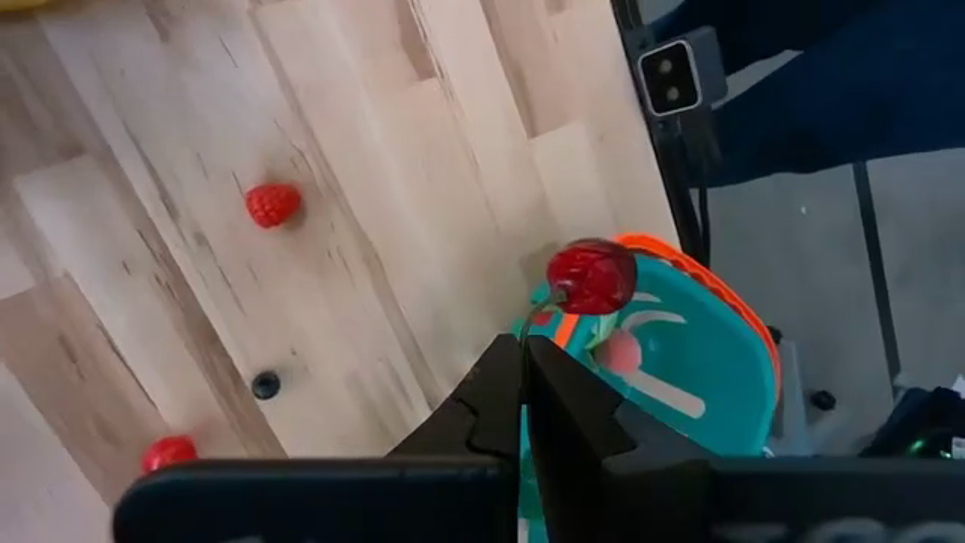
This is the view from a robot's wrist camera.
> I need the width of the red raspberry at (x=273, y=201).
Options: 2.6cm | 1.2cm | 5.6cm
2.6cm
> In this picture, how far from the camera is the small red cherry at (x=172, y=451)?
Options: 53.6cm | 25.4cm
25.4cm
